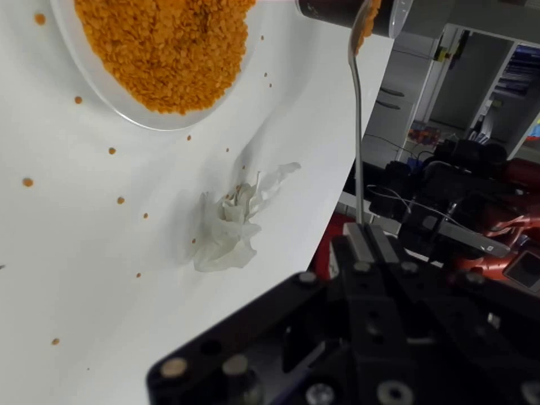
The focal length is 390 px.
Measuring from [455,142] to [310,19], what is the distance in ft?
5.625

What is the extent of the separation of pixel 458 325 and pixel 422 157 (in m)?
2.705

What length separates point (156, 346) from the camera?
1.251 feet

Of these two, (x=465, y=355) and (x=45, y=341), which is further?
(x=45, y=341)

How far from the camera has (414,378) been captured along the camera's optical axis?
0.073 m

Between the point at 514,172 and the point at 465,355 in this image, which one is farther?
the point at 514,172

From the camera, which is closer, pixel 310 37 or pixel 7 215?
pixel 7 215

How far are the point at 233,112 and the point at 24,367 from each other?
241mm

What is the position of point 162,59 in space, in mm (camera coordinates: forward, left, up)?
(231, 63, 84)

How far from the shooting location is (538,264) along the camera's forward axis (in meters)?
1.872

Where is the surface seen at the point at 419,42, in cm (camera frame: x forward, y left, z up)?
(216.0, -85.4, 91.4)

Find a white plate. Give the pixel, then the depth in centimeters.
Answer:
(152,123), 23.7 centimeters

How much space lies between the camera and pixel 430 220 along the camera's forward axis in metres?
1.967

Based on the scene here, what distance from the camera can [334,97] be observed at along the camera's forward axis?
63.5 cm

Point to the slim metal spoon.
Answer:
(359, 140)

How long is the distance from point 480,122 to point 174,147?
2909 millimetres

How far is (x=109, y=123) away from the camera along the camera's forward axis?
227mm

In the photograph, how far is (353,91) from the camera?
73.9 cm

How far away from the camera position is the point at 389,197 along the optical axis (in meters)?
1.997
